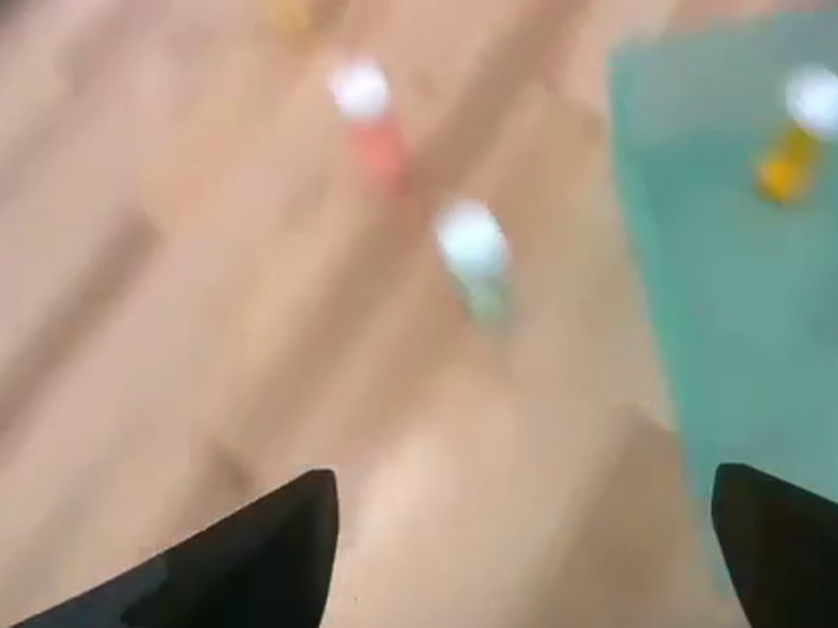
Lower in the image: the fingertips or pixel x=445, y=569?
Pixel x=445, y=569 is lower in the image.
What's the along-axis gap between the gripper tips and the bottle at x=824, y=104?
Estimated 21.3 centimetres.
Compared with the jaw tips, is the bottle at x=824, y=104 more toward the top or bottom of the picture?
The bottle at x=824, y=104 is nearer the top of the picture than the jaw tips.
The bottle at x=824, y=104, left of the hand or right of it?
Easy: right.
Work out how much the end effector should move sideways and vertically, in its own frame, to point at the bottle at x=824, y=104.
The gripper should go 14.5 centimetres to the right and 6.9 centimetres up.
